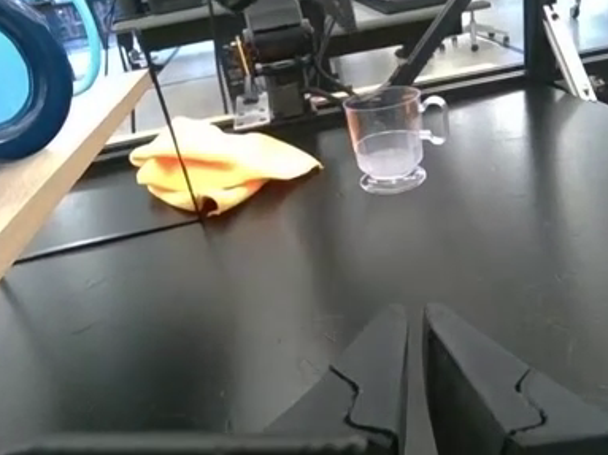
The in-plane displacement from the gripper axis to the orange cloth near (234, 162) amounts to 148 mm to the left and 48 mm down.
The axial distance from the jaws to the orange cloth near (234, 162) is 422 mm.
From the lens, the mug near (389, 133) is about 472 mm away.
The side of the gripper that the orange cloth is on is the left.
